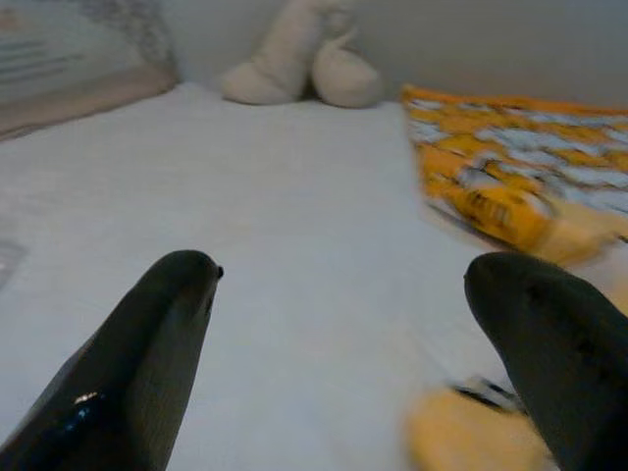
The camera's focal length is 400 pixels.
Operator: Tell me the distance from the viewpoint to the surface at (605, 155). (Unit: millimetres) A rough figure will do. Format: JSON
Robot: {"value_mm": 782}
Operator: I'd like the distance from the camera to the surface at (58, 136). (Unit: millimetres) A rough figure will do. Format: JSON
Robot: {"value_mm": 842}
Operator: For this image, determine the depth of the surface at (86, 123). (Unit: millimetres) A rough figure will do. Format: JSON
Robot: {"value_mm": 936}
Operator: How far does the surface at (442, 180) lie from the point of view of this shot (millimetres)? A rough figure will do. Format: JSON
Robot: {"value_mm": 638}
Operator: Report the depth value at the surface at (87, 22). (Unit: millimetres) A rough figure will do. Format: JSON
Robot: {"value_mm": 1038}
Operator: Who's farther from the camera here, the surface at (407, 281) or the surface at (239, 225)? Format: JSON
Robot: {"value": "surface at (239, 225)"}
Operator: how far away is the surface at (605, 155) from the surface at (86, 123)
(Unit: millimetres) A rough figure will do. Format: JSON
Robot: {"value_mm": 1127}
